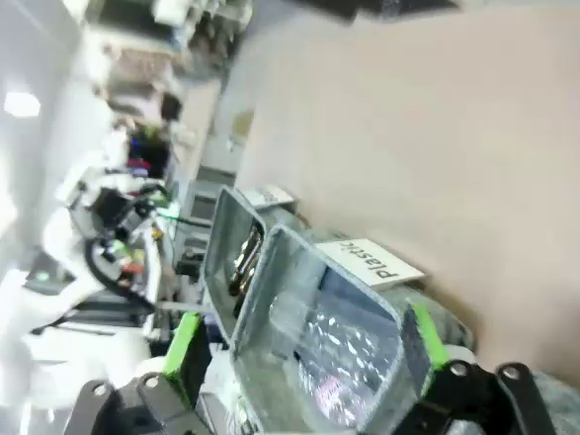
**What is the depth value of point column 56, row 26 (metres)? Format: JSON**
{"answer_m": 3.292}

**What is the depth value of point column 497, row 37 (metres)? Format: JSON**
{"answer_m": 0.299}

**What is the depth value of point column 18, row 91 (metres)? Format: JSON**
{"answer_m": 2.832}

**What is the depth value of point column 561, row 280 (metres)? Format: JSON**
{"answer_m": 0.221}

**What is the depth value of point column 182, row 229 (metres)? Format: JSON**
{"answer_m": 2.147}

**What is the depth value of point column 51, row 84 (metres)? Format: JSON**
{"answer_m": 3.816}

